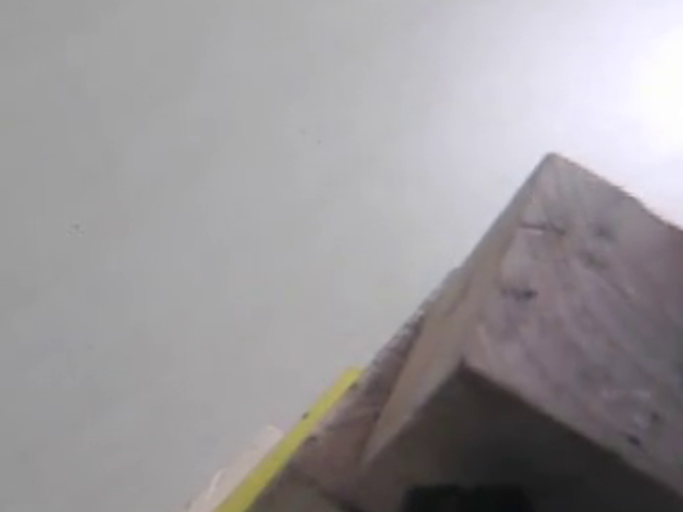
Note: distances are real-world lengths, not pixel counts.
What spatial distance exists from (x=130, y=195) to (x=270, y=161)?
0.06m

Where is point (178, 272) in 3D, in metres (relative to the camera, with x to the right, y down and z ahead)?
(-0.057, 0.006, 0.374)

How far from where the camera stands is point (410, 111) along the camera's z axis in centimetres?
46.1

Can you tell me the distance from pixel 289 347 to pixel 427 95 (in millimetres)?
157

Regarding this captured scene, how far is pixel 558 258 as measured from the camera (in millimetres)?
118

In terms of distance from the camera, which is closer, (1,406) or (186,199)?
(1,406)

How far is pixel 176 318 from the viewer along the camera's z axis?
363mm

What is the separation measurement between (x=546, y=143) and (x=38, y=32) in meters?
0.22

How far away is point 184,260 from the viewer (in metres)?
0.38

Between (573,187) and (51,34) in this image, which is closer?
(573,187)

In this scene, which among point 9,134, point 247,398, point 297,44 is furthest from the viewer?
point 297,44

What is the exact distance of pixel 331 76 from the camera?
45.6 cm

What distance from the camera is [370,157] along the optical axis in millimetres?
436

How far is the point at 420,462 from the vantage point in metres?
0.12

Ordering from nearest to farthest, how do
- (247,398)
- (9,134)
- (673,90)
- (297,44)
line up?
(247,398) < (9,134) < (297,44) < (673,90)

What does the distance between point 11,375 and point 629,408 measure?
262mm

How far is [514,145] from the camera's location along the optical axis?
47.2cm

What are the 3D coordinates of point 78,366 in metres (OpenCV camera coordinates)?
(-0.083, 0.036, 0.342)

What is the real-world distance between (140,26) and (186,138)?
0.190 ft

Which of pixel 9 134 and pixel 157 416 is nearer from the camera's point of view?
pixel 157 416

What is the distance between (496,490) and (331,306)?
0.903 ft

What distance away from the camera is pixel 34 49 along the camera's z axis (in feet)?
1.34

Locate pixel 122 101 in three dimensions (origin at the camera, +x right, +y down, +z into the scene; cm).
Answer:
(-8.3, -5.9, 40.9)
